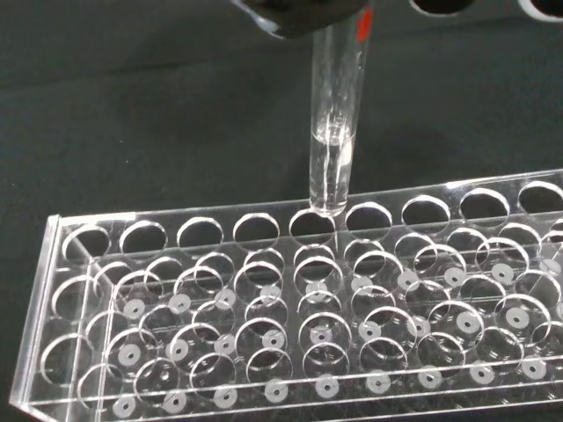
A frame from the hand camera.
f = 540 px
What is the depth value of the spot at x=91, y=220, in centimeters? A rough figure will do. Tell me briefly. Measured from the camera, the spot at x=91, y=220 is 23 cm away.
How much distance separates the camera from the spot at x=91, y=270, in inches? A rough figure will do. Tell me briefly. The camera is separated from the spot at x=91, y=270 by 9 in.
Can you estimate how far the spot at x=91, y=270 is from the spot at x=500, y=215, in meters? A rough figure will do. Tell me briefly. The spot at x=91, y=270 lies at a distance from the spot at x=500, y=215 of about 0.22 m.
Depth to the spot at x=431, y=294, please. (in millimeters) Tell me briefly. The spot at x=431, y=294 lies at roughly 275 mm from the camera.
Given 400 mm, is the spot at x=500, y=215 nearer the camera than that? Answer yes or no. Yes
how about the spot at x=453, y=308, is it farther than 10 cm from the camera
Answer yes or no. Yes
